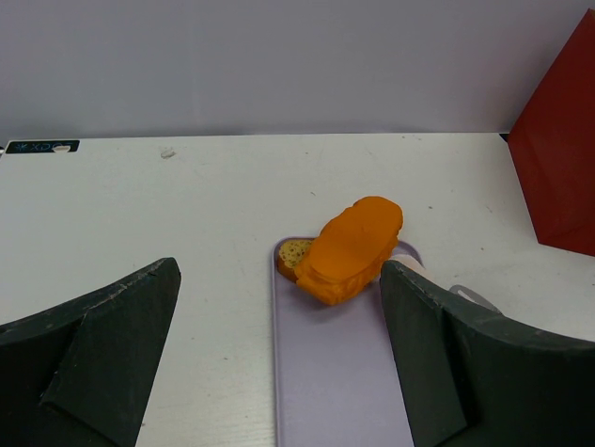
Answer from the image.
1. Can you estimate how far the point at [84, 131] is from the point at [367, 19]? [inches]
20.7 in
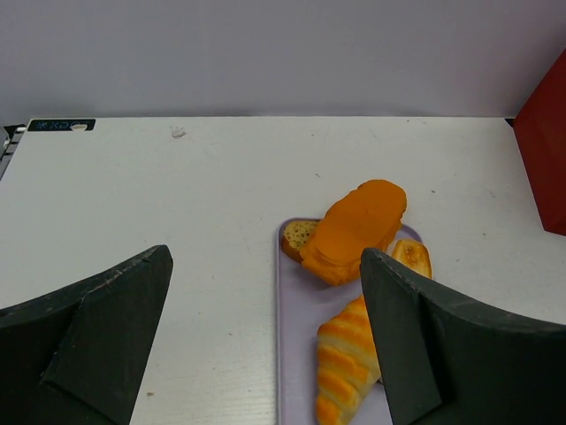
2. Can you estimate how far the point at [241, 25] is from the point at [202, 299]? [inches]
17.2 in
